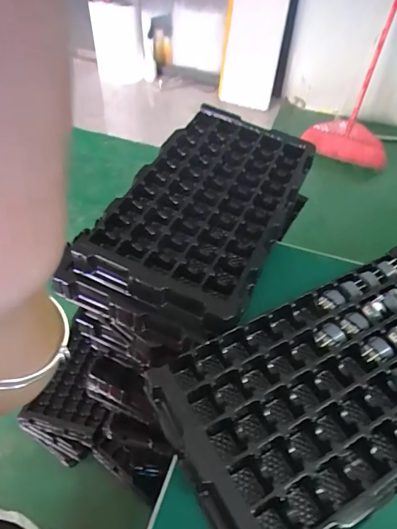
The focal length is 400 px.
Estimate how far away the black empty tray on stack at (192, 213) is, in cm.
54.6
